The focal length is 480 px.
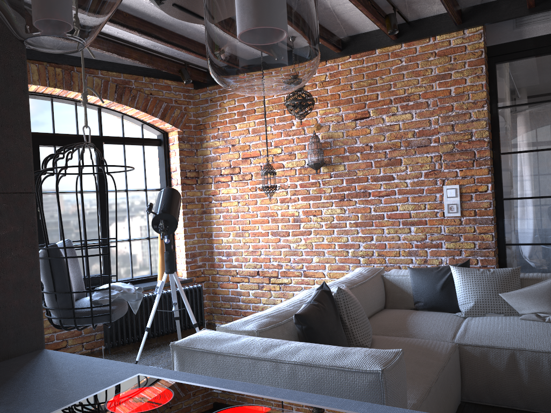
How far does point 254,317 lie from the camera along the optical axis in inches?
101

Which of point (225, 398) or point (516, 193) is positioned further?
point (516, 193)

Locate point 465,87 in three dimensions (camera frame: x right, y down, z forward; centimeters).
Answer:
(153, -99, 385)

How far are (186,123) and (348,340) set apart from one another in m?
3.28

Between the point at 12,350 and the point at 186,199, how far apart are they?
375 centimetres

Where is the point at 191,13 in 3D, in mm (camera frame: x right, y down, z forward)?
(-390, -911, 2212)

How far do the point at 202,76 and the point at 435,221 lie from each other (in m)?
2.80

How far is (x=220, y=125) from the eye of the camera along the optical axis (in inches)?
201

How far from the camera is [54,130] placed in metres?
4.52

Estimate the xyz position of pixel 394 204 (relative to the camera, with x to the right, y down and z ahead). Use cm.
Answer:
(105, -4, 419)

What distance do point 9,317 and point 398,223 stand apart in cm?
332

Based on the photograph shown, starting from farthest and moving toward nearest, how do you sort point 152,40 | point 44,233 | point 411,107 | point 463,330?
point 411,107, point 152,40, point 463,330, point 44,233

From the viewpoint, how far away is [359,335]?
8.95ft

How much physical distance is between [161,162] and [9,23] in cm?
428

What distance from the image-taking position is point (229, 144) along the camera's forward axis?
5.06 meters

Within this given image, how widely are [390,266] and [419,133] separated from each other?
1186mm

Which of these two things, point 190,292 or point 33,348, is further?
point 190,292

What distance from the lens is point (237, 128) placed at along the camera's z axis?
5.00 metres

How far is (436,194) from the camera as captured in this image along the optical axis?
4003mm

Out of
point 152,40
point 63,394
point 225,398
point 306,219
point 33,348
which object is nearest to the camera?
point 225,398

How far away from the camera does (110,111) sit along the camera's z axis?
489cm

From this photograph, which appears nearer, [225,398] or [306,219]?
[225,398]

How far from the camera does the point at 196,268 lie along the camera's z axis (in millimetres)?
5209
